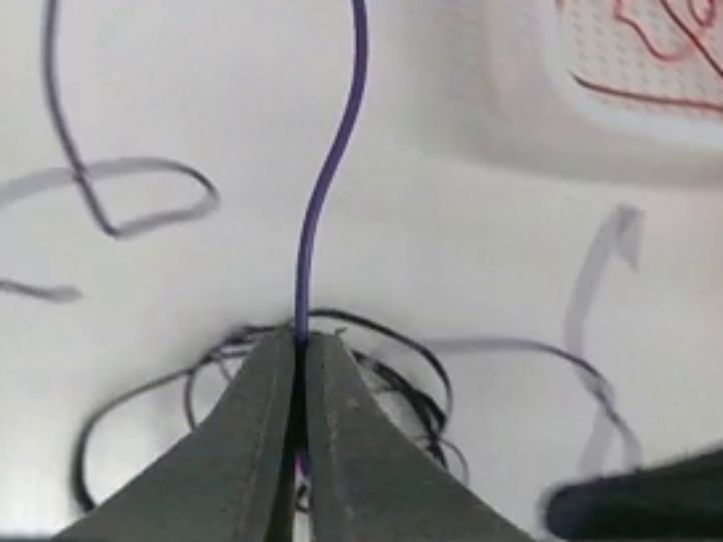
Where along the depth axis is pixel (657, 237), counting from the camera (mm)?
I'd estimate 652 millimeters.
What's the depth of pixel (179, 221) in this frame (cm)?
Depth: 52.1 centimeters.
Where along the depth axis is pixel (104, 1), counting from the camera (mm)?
I'd estimate 529 millimeters.
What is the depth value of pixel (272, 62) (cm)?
Pixel (272, 62) sits about 56.4 centimeters away.
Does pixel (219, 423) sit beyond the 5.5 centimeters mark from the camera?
yes
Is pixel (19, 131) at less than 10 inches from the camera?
no
